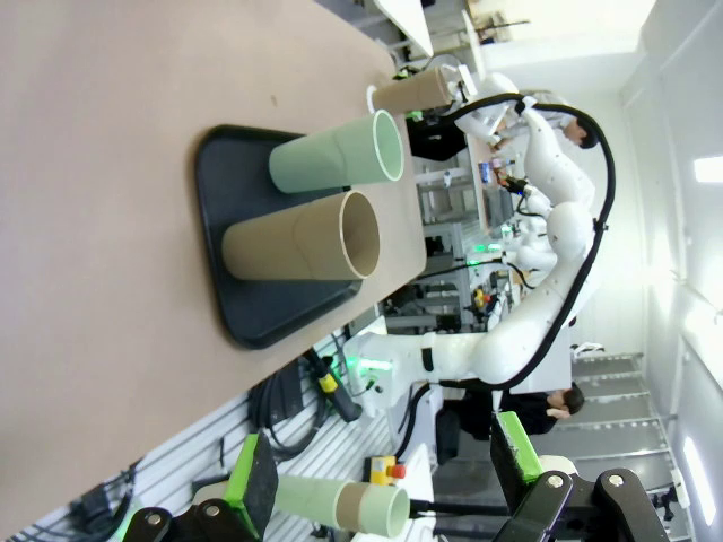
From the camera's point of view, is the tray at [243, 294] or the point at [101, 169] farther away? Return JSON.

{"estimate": "tray at [243, 294]"}

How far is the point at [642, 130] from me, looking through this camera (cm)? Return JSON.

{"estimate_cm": 363.4}

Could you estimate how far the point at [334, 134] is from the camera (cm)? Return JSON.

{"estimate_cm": 45.8}

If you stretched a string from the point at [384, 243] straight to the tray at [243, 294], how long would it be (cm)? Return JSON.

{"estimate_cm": 43.3}

